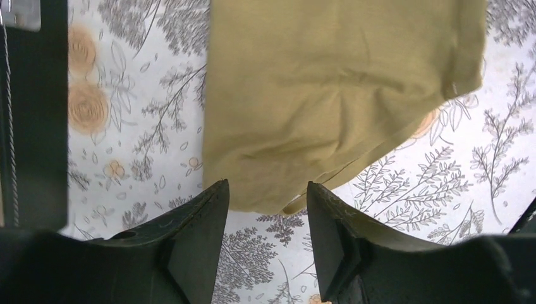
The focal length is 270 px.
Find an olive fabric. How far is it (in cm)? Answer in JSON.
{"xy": [332, 71], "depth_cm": 18.1}
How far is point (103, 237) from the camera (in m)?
0.23
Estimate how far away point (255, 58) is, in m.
0.18
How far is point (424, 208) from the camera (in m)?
0.20
